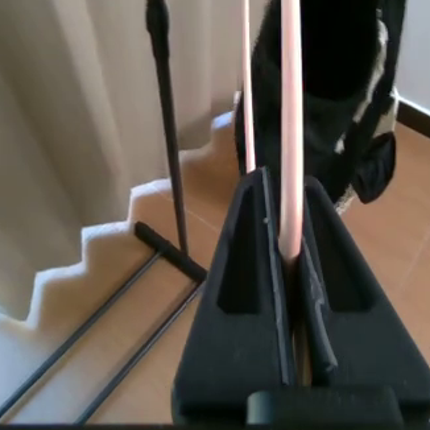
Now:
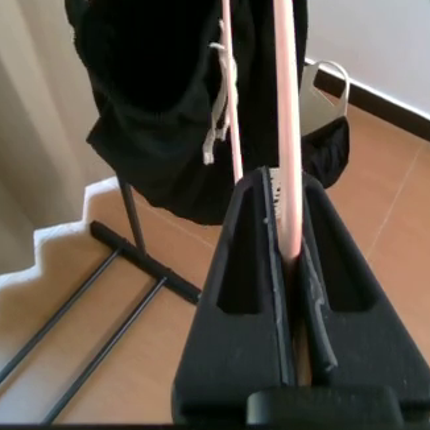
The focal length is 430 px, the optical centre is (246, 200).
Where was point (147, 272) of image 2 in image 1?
[187, 274]
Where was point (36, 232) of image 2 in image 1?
[83, 230]
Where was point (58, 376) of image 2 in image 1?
[99, 370]
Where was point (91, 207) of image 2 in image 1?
[136, 208]
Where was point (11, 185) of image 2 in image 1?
[66, 183]
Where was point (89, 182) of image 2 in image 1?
[135, 184]
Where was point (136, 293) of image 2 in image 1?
[176, 294]
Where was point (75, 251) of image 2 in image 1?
[119, 250]
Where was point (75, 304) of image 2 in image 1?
[118, 301]
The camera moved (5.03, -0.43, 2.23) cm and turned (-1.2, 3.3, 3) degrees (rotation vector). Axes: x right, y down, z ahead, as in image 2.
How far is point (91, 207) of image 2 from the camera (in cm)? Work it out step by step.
In image 1: (136, 208)
Lens distortion: small
With the camera's turn undone = (136, 208) rotated by (1.2, -3.3, -3) degrees = (110, 206)
Disparity in x = 110 - 91 = 19 px
Pixels from centre = 110 - 246 = -136 px
Depth = (focal length * move right - pixels from centre * move ahead) / disparity = (430 * 5.03 - (-136) * 2.23) / 19 = (2162.9 - (-303.28)) / 19 = 2466.18 / 19 = 129.8 cm
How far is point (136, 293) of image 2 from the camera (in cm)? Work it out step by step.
In image 1: (176, 294)
Lens distortion: small
With the camera's turn undone = (176, 294) rotated by (1.2, -3.3, -3) degrees = (156, 290)
Disparity in x = 156 - 136 = 20 px
Pixels from centre = 156 - 246 = -90 px
Depth = (focal length * move right - pixels from centre * move ahead) / disparity = (430 * 5.03 - (-90) * 2.23) / 20 = (2162.9 - (-200.7)) / 20 = 2363.6 / 20 = 118.2 cm
